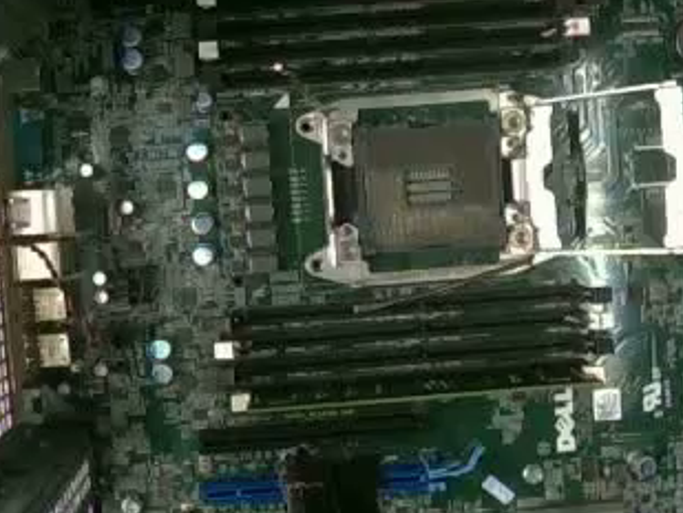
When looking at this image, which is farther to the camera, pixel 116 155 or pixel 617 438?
pixel 617 438

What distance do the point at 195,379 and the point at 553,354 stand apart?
0.146 metres

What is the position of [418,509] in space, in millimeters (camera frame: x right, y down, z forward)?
(31, 103, 362)

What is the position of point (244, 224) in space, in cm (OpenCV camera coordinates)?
(-3.9, -1.3, 34.8)

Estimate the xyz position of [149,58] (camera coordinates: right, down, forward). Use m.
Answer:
(-0.077, -0.080, 0.343)

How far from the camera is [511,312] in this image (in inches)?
14.13

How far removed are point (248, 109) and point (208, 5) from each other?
0.044 metres

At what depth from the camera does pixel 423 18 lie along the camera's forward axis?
1.146ft

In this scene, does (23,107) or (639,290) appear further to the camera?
(639,290)

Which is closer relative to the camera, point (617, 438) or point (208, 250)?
point (208, 250)

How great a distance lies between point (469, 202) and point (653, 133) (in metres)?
0.081

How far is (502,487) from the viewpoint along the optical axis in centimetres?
36.5

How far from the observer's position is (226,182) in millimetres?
348

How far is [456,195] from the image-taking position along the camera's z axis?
0.354 metres

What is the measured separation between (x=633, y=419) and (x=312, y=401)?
13.3cm

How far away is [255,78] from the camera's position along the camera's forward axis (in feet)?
1.134

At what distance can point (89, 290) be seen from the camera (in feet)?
1.128

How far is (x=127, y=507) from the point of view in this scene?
0.352 meters

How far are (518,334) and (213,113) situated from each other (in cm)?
15.2

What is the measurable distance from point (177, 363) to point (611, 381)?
17.8cm

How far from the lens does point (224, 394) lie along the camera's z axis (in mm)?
353
